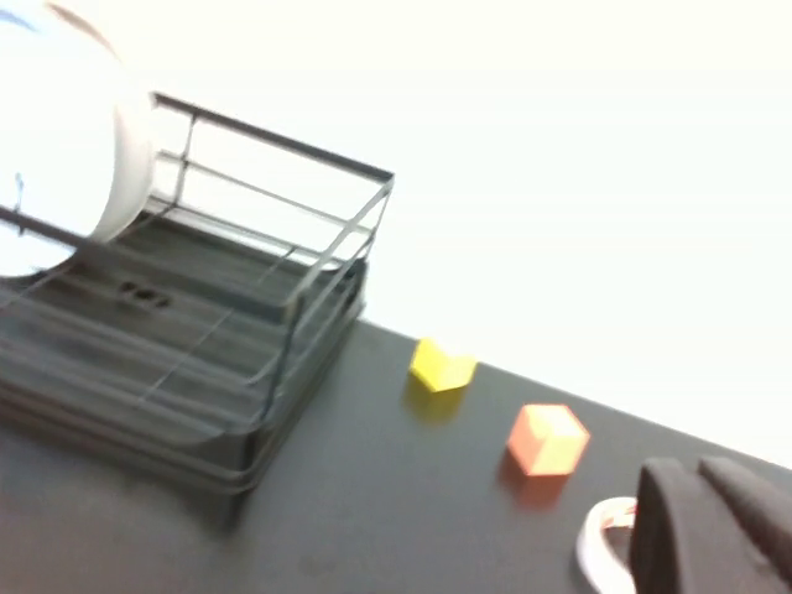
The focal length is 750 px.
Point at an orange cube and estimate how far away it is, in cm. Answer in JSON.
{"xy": [546, 442], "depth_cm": 55.8}
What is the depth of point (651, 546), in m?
0.109
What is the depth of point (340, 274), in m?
0.601
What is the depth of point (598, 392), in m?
0.728
